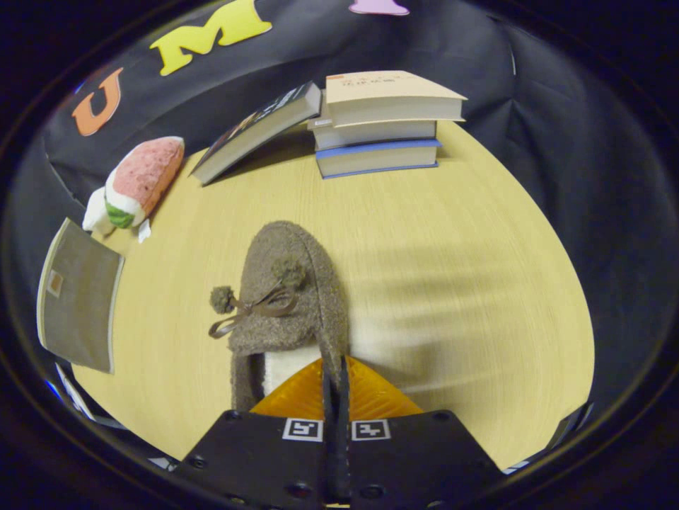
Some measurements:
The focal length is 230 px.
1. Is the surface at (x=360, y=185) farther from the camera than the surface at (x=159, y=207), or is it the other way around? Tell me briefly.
My answer is the surface at (x=159, y=207).
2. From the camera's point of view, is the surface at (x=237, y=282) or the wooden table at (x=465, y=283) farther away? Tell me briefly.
The surface at (x=237, y=282) sits farther back.
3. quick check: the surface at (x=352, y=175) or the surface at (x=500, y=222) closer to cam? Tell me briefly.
The surface at (x=500, y=222), it seems.
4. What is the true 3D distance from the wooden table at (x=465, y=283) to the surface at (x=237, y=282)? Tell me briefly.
Just about 22 centimetres.
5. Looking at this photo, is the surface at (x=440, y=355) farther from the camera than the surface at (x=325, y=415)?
yes
